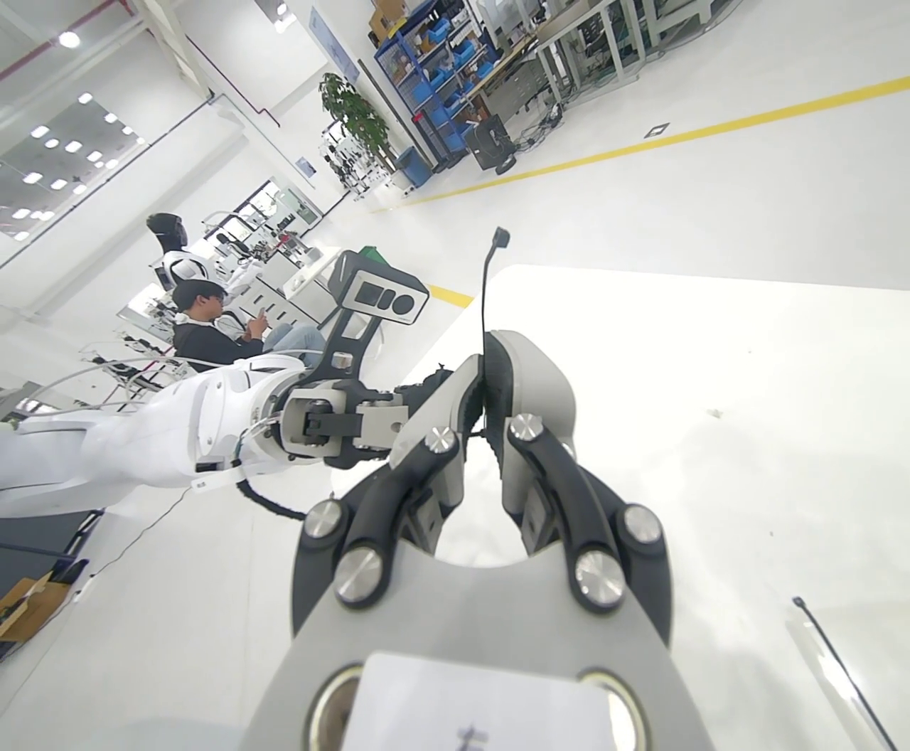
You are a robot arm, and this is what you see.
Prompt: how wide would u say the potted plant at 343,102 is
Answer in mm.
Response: 459 mm.

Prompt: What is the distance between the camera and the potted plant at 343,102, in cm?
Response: 417.0 cm.

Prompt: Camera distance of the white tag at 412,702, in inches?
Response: 1.7 in.

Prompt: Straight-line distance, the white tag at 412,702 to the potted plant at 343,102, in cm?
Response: 560.1 cm.

